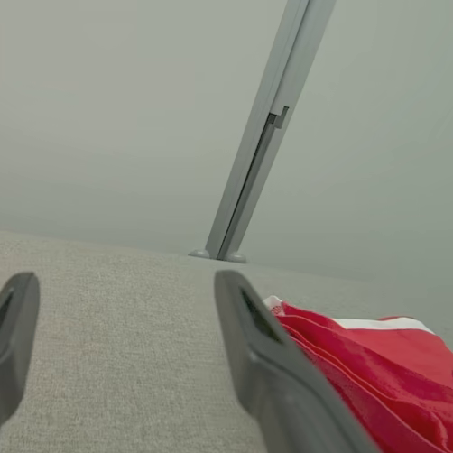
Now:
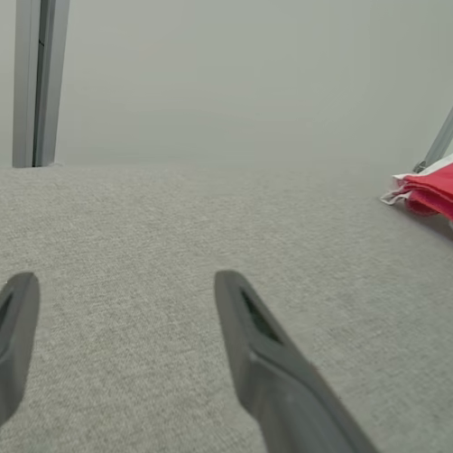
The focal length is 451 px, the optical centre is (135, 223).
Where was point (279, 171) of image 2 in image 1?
[445, 315]
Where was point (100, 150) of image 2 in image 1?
[279, 253]
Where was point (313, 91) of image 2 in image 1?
out of view
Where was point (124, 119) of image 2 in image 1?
[306, 232]
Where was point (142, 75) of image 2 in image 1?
[330, 199]
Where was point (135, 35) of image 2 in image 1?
[331, 167]
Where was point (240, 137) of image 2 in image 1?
[414, 267]
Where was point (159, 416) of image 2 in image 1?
hidden
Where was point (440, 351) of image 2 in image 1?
out of view
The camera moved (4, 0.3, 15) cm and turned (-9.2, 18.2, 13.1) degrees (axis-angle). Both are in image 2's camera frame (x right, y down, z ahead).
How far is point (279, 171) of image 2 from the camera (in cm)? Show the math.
Match in image 1: (445, 315)
Lens distortion: too large to triangulate
Depth by eye ≈ 43.2 cm
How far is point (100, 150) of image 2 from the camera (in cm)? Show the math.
Match in image 1: (279, 253)
Lens distortion: small
Without the rotation = (279, 253) rotated by (9.2, -18.2, -13.1) degrees = (127, 165)
Shift in x = 127 - 100 = 27 px
Pixels from centre = 127 - 135 = -8 px
Depth = (focal length · move right - pixels from centre · move ahead) / shift = (451 · 4 - (-8) · 15) / 27 = (1804 - (-120)) / 27 = 1924 / 27 = 71.3 cm
